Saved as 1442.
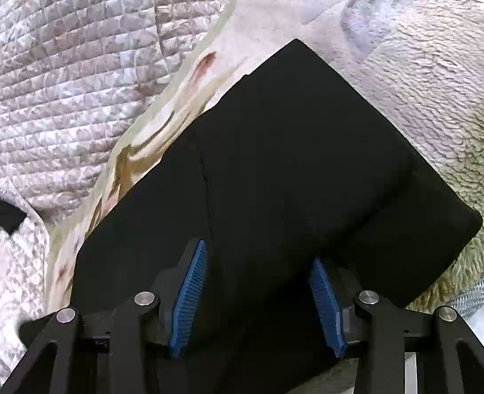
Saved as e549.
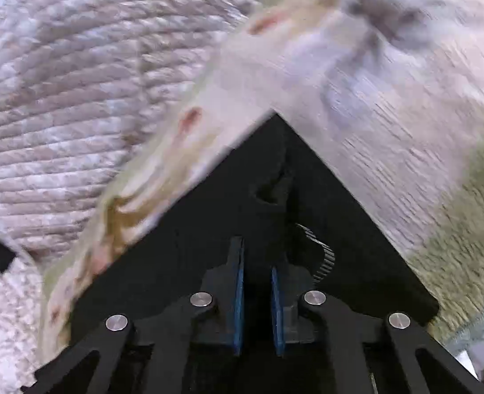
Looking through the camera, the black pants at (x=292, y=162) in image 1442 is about 13 centimetres away.
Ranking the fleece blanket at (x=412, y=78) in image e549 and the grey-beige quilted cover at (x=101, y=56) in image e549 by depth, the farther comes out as the grey-beige quilted cover.
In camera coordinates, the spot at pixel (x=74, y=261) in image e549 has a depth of 51 centimetres.
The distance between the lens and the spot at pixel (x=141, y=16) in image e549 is 37 centimetres.
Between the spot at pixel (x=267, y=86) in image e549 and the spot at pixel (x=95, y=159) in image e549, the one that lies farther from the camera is the spot at pixel (x=95, y=159) in image e549.
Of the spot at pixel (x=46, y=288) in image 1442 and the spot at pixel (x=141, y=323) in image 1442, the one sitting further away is the spot at pixel (x=46, y=288) in image 1442.
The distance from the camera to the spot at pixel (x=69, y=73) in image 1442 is 44 centimetres.
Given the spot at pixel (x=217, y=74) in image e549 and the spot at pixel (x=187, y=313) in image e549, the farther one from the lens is the spot at pixel (x=217, y=74) in image e549.
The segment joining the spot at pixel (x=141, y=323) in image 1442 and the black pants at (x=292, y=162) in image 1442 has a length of 10 centimetres.
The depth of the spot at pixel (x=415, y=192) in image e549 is 12 centimetres.
